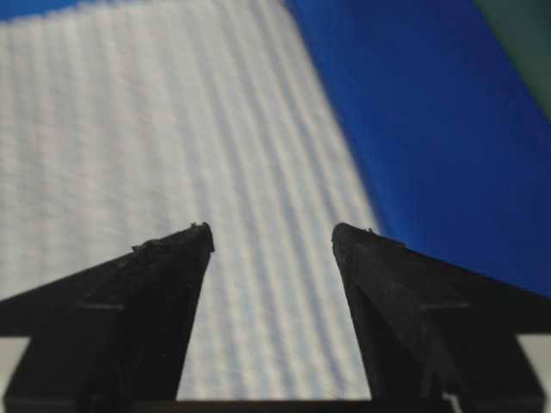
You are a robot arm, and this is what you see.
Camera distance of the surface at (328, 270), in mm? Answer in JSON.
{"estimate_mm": 358}

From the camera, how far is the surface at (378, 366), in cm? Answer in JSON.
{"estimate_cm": 12.6}

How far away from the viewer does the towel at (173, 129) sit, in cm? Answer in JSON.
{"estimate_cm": 41.2}

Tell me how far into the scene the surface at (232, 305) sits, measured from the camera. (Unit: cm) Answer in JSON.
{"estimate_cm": 34.7}

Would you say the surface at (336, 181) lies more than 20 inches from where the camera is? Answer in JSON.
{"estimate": false}

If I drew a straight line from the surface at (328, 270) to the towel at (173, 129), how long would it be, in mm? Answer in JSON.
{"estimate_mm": 156}

